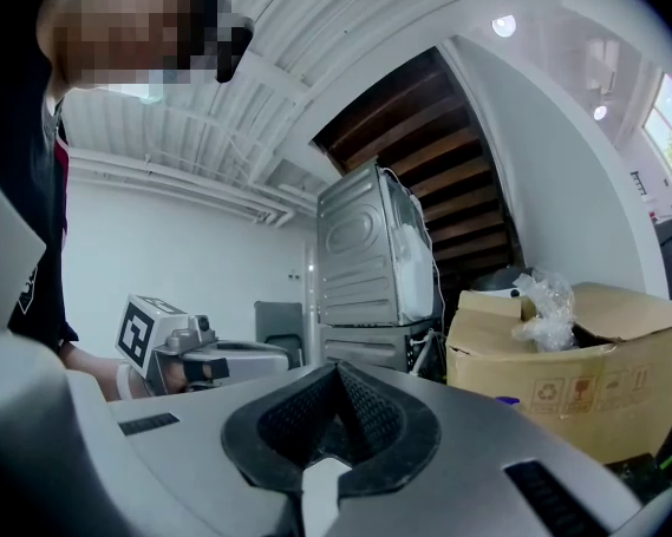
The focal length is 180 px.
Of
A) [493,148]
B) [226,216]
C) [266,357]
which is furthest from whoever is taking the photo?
[226,216]

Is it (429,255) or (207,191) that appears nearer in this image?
(429,255)

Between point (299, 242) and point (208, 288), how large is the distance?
1.433 metres

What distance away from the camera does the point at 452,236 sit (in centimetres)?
163.8

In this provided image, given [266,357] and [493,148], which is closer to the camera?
[266,357]

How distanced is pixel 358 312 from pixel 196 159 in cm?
229.3

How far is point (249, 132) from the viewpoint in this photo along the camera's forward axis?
139.4cm

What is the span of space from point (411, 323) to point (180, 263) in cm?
220.1

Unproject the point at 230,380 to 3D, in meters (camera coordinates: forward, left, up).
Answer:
(0.149, 0.107, -0.112)

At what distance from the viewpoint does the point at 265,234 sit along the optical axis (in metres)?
2.367

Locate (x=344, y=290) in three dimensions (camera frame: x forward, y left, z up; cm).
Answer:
(87.5, -4.0, -11.1)

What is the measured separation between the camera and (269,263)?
7.584 feet

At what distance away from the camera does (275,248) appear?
2424mm

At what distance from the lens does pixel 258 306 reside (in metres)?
1.932

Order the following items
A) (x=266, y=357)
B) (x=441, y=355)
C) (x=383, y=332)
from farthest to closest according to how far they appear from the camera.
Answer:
(x=441, y=355) → (x=383, y=332) → (x=266, y=357)

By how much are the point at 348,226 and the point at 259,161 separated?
48.37 inches

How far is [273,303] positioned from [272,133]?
1.807 metres

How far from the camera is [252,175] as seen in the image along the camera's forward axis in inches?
63.10

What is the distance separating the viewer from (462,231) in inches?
61.82

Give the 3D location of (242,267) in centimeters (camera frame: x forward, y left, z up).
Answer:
(205.3, 113.6, 1.6)

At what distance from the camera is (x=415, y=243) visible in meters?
0.806

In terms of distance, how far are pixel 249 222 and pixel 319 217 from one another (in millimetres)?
1588

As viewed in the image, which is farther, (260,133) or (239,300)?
(239,300)
